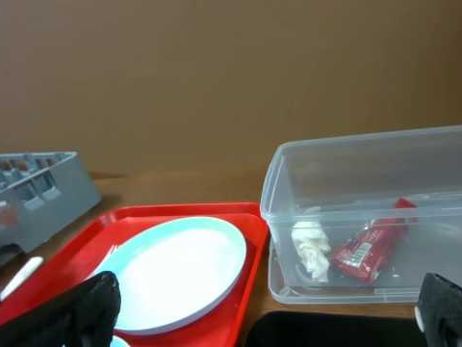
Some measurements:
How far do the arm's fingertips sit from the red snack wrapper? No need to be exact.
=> 21 cm
